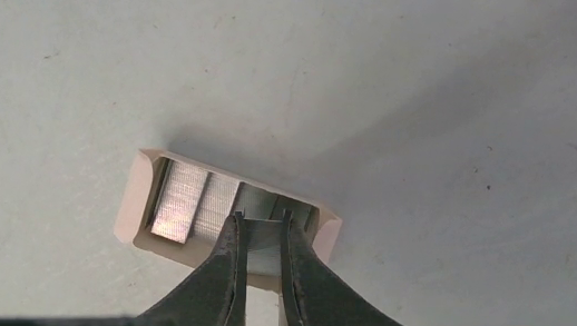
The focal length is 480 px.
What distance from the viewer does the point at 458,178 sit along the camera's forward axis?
0.162 meters

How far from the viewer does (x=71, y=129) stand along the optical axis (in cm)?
15.8

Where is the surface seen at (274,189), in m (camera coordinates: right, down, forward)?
(-0.005, 0.009, 0.158)

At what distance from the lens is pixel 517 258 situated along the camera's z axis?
0.546ft

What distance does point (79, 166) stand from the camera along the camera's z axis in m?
0.160

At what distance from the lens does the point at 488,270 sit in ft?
0.548

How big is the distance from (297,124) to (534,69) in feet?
0.254

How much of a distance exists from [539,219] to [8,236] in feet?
0.603

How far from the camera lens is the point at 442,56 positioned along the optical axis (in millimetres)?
156

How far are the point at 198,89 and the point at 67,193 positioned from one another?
58 mm

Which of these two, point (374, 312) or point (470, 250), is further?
point (470, 250)

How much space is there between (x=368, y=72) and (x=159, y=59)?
68mm

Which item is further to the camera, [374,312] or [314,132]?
[314,132]

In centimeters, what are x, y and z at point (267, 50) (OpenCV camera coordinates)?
(-0.7, -3.6, 15.5)

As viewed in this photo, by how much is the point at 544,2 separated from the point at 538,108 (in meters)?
0.033

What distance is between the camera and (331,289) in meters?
0.089

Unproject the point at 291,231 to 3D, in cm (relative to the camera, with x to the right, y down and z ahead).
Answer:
(0.1, 1.8, 12.6)

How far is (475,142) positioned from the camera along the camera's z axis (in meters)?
0.160

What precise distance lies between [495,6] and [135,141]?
124mm

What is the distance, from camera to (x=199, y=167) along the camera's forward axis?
0.156m
